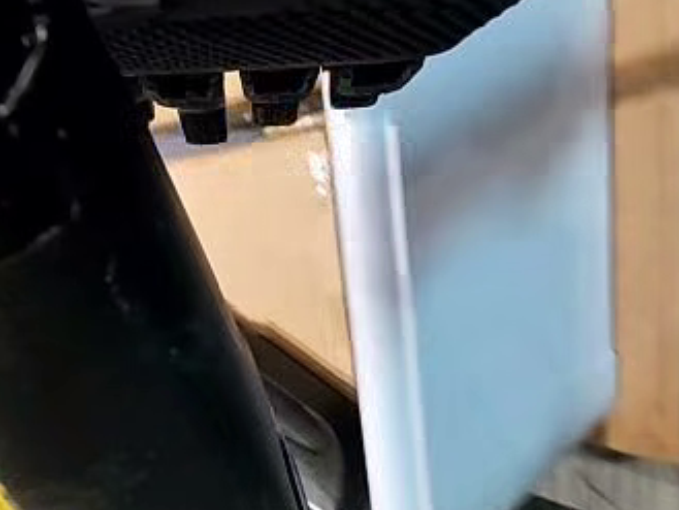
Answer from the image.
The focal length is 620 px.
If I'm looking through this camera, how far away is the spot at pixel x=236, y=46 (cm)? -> 8.1 cm
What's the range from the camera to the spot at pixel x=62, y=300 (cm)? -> 5.8 cm
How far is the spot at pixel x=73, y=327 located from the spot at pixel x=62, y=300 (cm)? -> 0.3 cm
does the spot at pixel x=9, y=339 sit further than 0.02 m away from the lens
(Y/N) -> Y
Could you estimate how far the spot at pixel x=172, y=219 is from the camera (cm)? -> 6.8 cm
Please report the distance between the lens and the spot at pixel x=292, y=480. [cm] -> 9.0 cm
